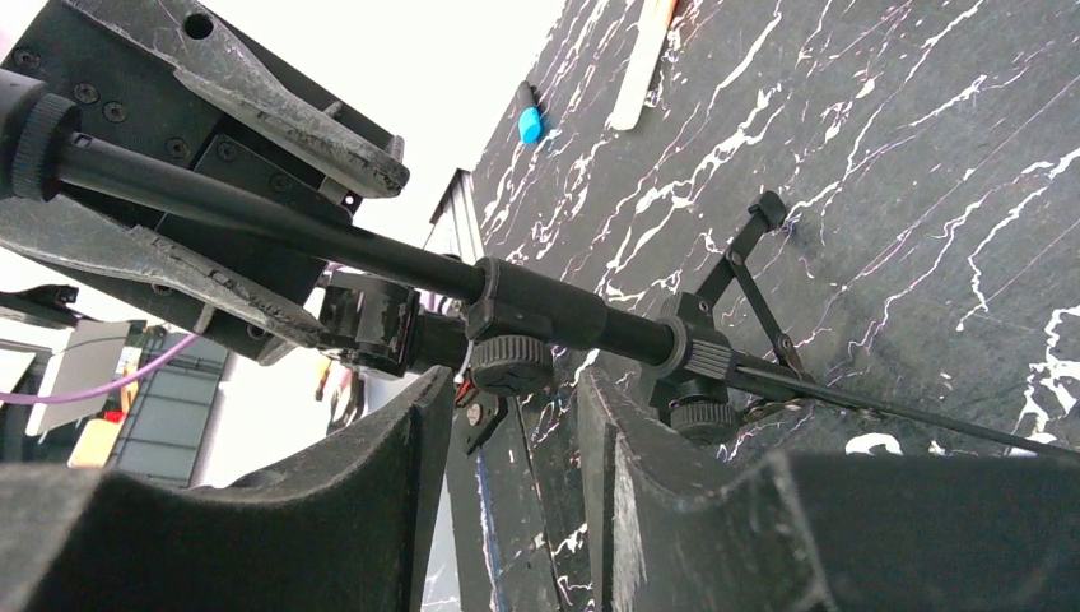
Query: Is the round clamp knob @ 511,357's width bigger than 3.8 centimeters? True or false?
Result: false
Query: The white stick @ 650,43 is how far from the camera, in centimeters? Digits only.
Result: 40.7
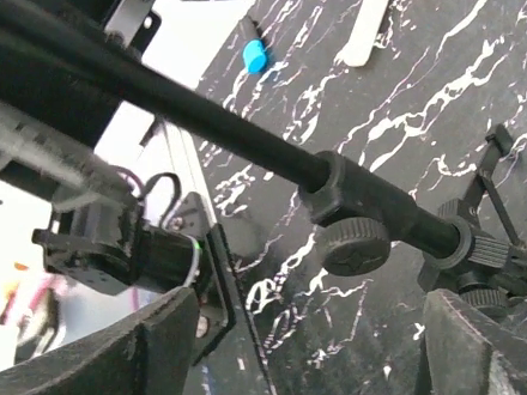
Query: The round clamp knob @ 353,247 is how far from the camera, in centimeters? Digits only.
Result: 15.2
